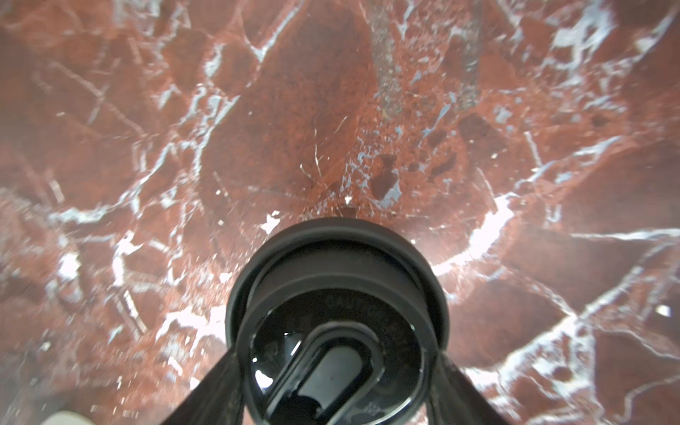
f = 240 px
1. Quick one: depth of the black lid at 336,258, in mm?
I'd estimate 79 millimeters.
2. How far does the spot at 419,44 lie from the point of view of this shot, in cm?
12.5 centimeters or so.
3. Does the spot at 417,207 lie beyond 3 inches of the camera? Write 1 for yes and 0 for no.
1
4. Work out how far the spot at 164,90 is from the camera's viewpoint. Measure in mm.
Maybe 141 millimeters.
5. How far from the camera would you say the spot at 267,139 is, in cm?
Estimated at 14.2 centimeters.
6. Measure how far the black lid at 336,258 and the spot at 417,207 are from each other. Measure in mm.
My estimate is 82 millimeters.
